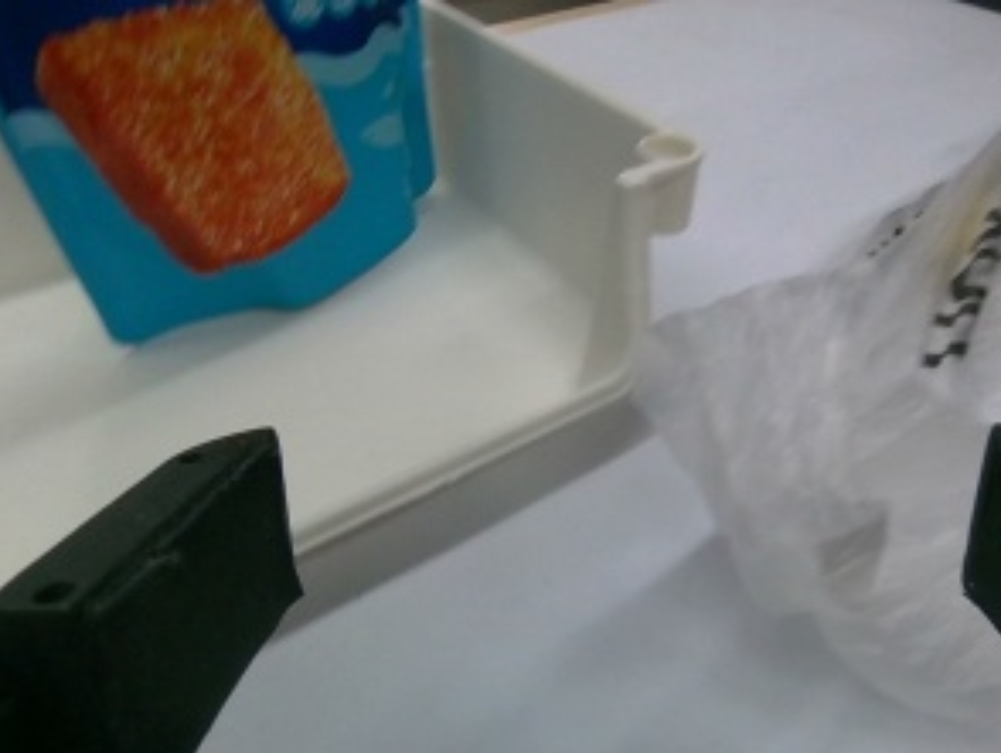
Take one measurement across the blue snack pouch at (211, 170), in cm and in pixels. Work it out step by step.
True size ≈ 16.0 cm
Endpoints: (22, 170), (434, 170)
Size in pixels = 434 − 22 = 412 px
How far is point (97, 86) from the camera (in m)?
0.212
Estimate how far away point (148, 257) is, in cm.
25.3
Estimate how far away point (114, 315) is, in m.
0.260
